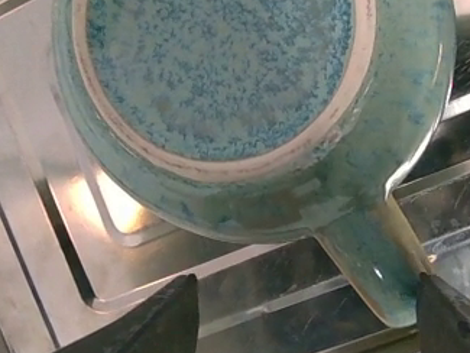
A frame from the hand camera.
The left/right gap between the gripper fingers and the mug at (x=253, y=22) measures 1 cm to the left.
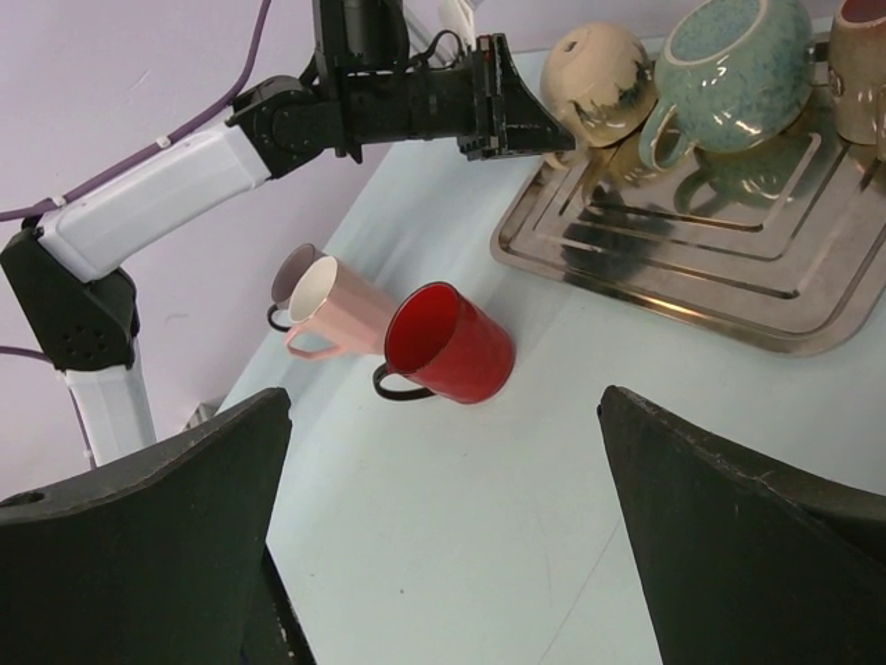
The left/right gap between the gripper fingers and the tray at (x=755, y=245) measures 22 cm to the right.
